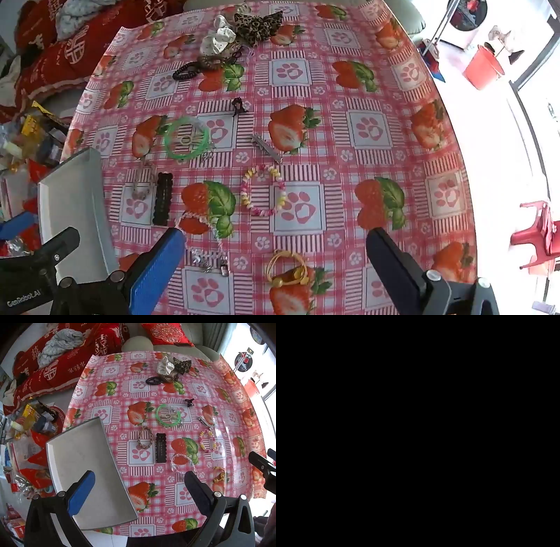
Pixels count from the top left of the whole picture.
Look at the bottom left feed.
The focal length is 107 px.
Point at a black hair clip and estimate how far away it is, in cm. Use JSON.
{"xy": [160, 448], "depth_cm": 28.4}
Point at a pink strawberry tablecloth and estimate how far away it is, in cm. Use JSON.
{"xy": [172, 395], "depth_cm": 33.7}
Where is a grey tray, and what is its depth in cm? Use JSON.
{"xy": [82, 461], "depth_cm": 27.9}
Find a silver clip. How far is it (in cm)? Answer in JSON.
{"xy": [205, 422], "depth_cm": 30.5}
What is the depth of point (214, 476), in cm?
25.4
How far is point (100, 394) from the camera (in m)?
0.35
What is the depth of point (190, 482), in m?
0.09
